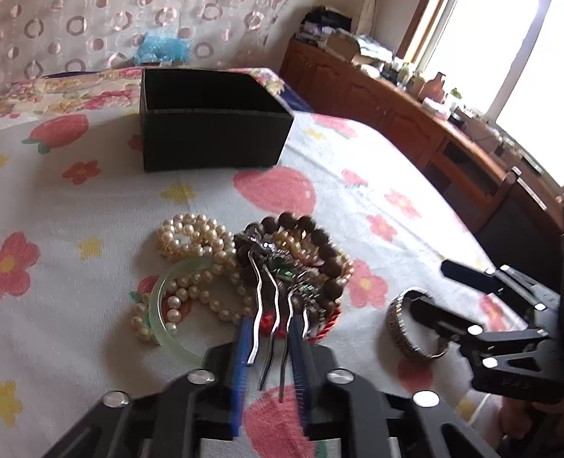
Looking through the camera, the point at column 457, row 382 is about 6.4 in away.
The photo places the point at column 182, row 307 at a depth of 5.8 in.
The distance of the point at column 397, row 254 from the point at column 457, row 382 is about 5.0 in.
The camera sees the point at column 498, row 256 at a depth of 25.4 in.
